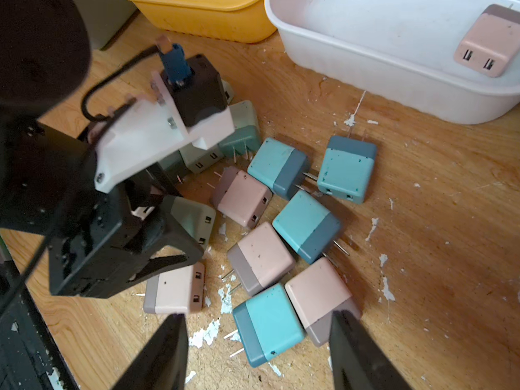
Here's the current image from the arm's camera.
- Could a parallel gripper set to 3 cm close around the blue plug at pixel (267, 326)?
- Nope.
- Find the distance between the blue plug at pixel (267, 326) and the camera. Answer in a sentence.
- The distance between the lens and the blue plug at pixel (267, 326) is 20.9 cm.
